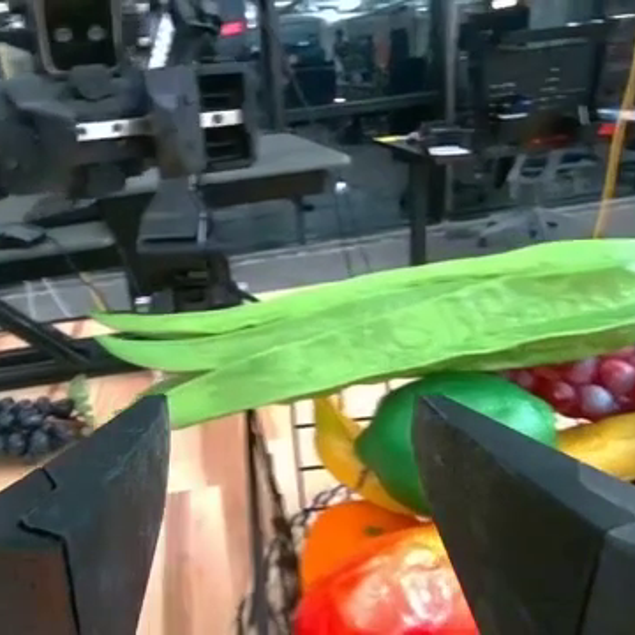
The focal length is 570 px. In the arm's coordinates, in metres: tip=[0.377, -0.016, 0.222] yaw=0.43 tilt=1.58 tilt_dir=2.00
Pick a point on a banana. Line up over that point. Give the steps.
Banana: pixel (605, 443)
Where the gripper would land: below the picture
Error right in the picture: about 0.148 m
Error up in the picture: about 0.133 m
Picture right, in the arm's axes = (cos(yaw), sin(yaw)) = (cos(0.43), sin(0.43)) = (0.909, 0.417)
Picture up, in the arm's axes = (-sin(yaw), cos(yaw)) = (-0.417, 0.909)
Move = error right * picture right + error up * picture up = 0.148 * (0.909, 0.417) + 0.133 * (-0.417, 0.909) = (0.079, 0.183) m
New position = tip + move = (0.377, -0.016) + (0.079, 0.183) = (0.456, 0.167) m
Length of the move = sqrt(0.079^2 + 0.183^2) = 0.199 m
Lined up to begin with (within 0.02 m)? 0.199 >= 0.02, so no
